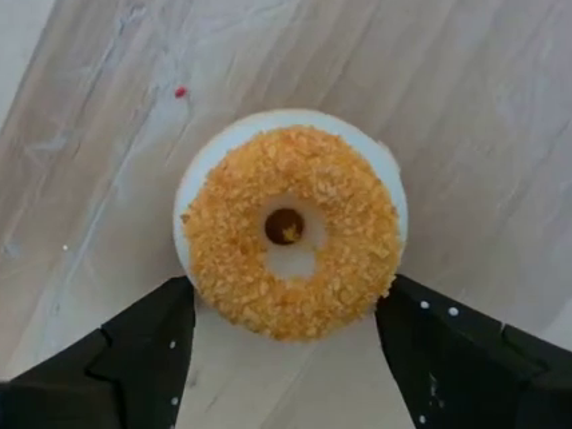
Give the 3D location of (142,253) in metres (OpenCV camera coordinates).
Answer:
(-0.035, 0.009, 0.102)

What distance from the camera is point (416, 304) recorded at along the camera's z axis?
0.087 meters

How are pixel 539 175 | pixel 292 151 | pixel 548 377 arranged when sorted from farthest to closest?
1. pixel 539 175
2. pixel 292 151
3. pixel 548 377

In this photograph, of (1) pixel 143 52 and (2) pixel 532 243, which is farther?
(2) pixel 532 243

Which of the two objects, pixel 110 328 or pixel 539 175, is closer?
pixel 110 328

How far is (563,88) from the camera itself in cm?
10.2

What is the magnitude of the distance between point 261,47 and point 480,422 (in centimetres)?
8.0

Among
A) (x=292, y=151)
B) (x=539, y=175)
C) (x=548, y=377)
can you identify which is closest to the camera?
(x=548, y=377)

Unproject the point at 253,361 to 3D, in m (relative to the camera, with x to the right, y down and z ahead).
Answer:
(-0.009, 0.038, 0.113)

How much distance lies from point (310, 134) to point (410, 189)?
0.106 ft

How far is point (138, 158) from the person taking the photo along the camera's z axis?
9.6cm

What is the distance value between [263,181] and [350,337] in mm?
53

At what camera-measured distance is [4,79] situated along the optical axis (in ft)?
0.292

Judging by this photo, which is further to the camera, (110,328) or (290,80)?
(290,80)

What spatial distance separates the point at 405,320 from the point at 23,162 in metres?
0.091

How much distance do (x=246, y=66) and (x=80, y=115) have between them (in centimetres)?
3.9

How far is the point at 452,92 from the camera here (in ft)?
0.327

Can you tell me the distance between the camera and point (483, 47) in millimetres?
98

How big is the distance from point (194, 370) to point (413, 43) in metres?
0.095

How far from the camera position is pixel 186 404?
11.5 cm

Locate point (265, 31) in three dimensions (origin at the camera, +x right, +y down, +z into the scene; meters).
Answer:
(-0.005, -0.039, 0.092)

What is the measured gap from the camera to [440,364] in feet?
0.262

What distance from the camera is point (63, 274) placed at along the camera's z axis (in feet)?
0.334
